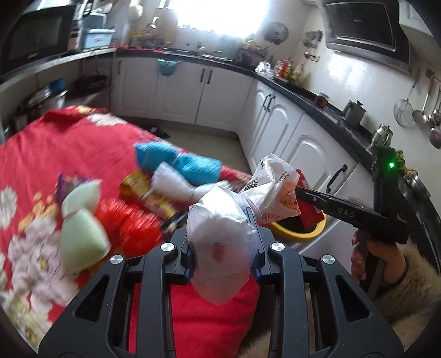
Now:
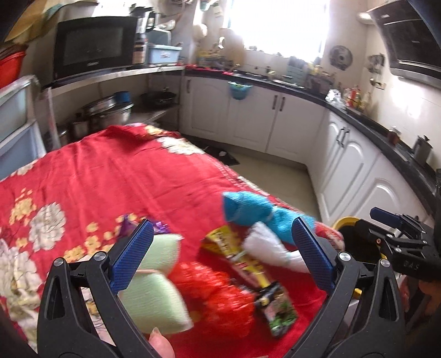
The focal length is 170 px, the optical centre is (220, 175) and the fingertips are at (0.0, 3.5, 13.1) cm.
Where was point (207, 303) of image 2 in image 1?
[121, 228]
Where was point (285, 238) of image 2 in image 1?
[190, 177]
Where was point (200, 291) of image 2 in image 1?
[116, 221]
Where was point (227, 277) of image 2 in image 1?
[136, 208]
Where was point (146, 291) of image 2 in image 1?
[75, 226]
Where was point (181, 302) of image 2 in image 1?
[100, 230]
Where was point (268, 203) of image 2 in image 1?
[173, 149]
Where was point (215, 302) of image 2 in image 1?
[126, 226]
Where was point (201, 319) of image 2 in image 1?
[119, 244]
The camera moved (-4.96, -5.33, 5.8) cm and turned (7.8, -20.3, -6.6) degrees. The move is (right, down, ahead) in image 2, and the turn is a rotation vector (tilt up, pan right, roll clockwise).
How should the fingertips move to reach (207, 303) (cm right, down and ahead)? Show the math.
Match in image 1: (121, 228)
Lens distortion: too large to triangulate
Estimated depth ≈ 13.9 cm
Right of the camera ≈ -1.3 cm
Down from the camera ≈ 13.3 cm
Offset = (right, down, depth) - fingertips = (-1.3, 13.3, 13.9) - (0.0, 3.5, 13.1) = (-1.3, 9.8, 0.8) cm
Between the fingers? no
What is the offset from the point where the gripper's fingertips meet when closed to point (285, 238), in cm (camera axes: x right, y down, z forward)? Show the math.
Match in image 1: (190, 177)
Lens distortion: too large to triangulate
Estimated depth ≈ 23.9 cm
Right of the camera ≈ 10.1 cm
Down from the camera ≈ 9.8 cm
Offset = (right, down, depth) - fingertips = (10.1, 9.8, 23.9) - (0.0, 3.5, 13.1) = (10.1, 6.3, 10.8) cm
Between the fingers? no
